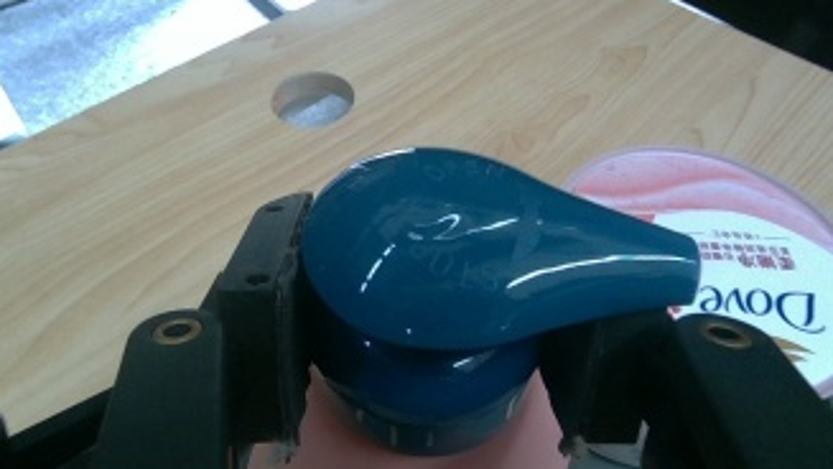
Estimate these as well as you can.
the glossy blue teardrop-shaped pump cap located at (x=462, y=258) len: 2 inches.
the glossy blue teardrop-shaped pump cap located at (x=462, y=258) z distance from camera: 3 inches.
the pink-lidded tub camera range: 7 inches.
